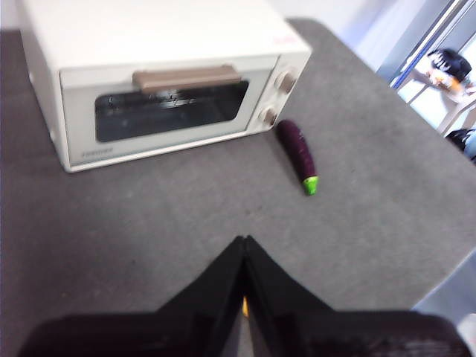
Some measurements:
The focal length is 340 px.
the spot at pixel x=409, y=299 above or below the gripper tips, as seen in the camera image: below
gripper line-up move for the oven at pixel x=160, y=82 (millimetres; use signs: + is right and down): (-94, -40)
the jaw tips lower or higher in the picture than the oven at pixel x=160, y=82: lower
